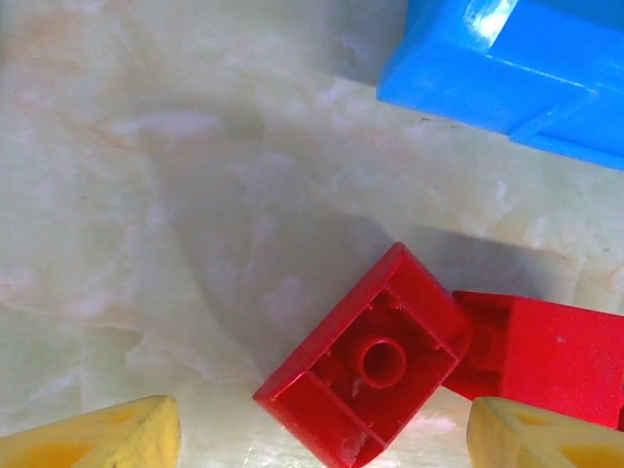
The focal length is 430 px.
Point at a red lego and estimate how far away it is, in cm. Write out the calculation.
Pixel: (360, 376)
Endpoints: (301, 441), (443, 287)
Size in pixels = √((443 − 301)² + (441 − 287)²) = 209 px
Physical size ≈ 5.7 cm
Distance from the camera = focal length × physical size / size in pixels = 430 × 5.7 / 209 = 11.7 cm
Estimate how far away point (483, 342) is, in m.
0.123
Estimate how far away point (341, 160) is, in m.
0.137
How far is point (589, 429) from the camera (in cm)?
7.3
